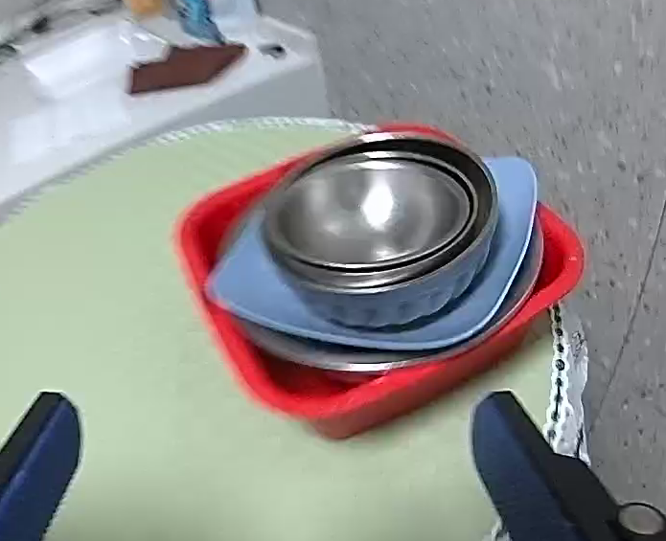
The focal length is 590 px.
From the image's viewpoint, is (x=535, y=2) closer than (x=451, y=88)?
Yes

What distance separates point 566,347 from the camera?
0.39 meters

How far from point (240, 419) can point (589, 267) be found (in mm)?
495

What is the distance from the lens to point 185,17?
115.2cm

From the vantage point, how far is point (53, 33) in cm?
146.2

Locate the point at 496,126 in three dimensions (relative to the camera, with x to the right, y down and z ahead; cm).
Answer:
(21.3, -18.2, 73.0)

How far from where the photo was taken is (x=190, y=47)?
107.5 centimetres

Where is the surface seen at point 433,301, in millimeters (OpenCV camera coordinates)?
(57, 18, 335)

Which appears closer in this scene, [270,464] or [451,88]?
[270,464]

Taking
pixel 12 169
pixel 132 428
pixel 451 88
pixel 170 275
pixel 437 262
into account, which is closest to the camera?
pixel 437 262

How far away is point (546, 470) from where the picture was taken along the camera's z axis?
0.10m

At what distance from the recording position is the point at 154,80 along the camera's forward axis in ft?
3.29

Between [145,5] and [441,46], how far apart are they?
100.8 cm

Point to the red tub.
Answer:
(373, 404)

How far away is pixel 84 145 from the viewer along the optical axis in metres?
0.90

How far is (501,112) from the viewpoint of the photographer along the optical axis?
70.8 centimetres

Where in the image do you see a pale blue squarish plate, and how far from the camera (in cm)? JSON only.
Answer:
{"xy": [258, 290], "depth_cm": 37.1}

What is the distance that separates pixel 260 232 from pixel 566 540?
1.062ft

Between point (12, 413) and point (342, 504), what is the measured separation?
0.910 feet
